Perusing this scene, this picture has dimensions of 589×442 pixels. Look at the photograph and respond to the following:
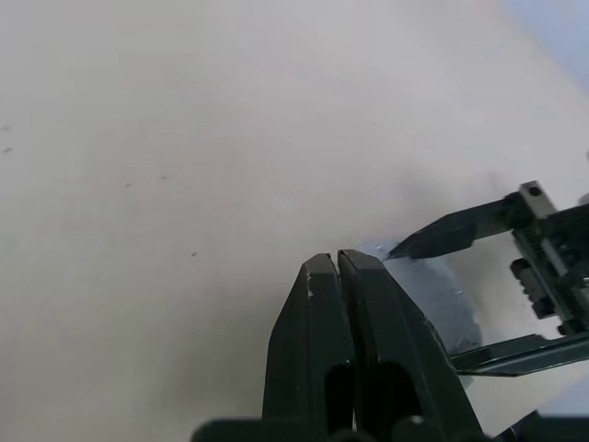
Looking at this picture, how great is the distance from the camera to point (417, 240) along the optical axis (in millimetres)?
199

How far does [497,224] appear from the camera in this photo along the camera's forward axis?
19.9 centimetres

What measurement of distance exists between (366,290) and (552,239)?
5.81 inches

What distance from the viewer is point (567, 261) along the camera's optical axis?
0.166m

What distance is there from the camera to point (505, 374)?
16.4 centimetres

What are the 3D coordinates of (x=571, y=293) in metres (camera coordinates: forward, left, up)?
(0.167, -0.129, -0.033)

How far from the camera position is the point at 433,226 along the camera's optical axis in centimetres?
20.1

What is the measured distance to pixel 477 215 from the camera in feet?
0.639

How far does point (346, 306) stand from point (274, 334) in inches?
0.70

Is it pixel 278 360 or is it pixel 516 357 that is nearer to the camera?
pixel 278 360

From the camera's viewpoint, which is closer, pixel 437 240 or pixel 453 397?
pixel 453 397

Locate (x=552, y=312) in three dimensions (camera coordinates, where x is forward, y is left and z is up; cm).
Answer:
(18.2, -13.1, -4.6)

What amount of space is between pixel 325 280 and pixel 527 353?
0.455ft

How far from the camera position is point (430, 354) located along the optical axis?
64mm

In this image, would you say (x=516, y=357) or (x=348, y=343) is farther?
(x=516, y=357)

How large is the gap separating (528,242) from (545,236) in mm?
14

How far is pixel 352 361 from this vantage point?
61mm
